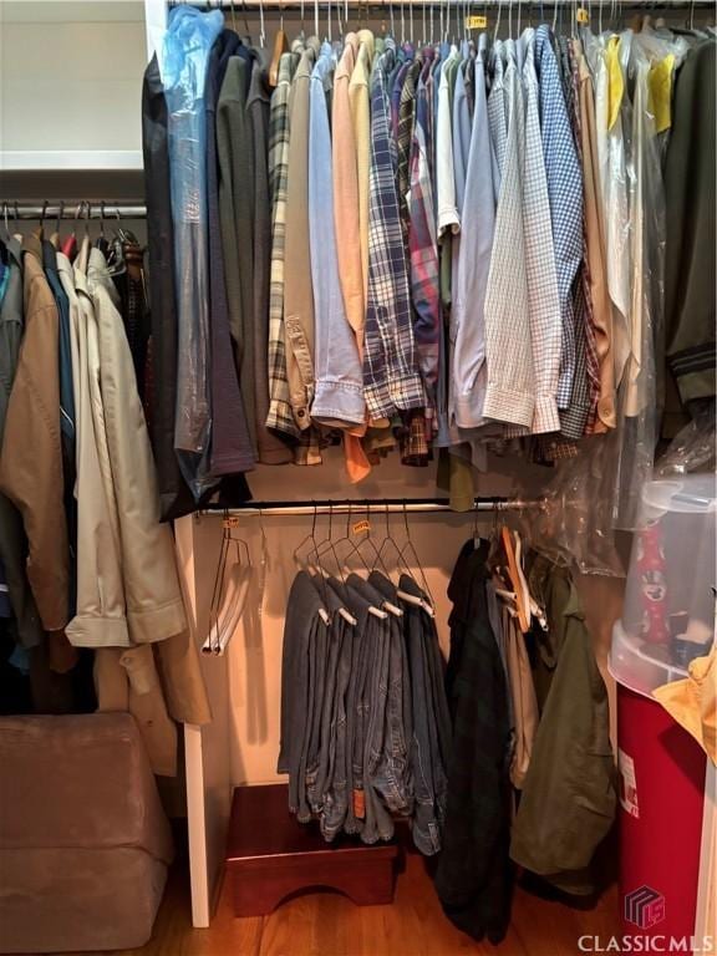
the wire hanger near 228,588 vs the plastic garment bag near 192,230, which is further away the wire hanger
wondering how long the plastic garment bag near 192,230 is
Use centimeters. approx. 79 centimetres
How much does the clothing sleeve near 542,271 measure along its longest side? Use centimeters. approx. 60 centimetres
